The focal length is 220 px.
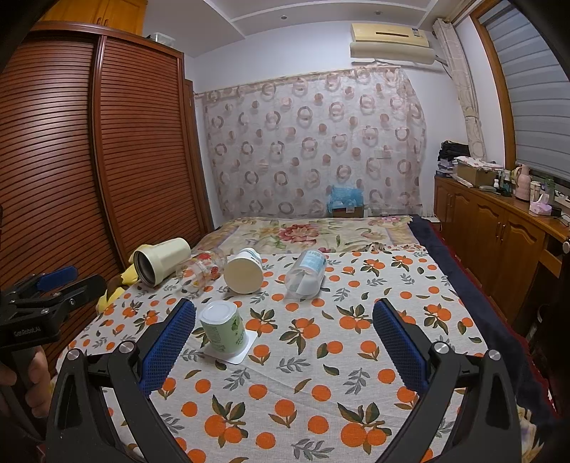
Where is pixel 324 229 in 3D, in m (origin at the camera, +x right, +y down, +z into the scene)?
(0.260, -0.066, 1.390)

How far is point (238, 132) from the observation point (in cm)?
211.4

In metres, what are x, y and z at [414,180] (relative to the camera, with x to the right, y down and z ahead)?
(1.307, -0.593, 1.866)

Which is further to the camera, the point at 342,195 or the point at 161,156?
the point at 342,195

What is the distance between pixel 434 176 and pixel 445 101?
0.870m

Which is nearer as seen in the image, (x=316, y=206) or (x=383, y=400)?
(x=383, y=400)

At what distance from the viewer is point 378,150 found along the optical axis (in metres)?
1.884

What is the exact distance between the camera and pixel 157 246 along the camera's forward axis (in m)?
0.453

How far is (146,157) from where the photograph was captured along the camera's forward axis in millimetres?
963

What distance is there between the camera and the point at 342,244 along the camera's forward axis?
1.159 metres

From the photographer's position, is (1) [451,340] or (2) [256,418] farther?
(1) [451,340]

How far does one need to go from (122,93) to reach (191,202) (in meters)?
0.875

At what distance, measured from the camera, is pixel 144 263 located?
1.504 ft

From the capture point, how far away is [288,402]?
0.602ft

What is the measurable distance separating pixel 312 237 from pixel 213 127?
1766 millimetres

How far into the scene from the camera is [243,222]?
1.618 m

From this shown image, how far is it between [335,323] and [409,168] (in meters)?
2.112

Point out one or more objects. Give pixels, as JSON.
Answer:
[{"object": "wooden cabinet", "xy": [498, 242]}]
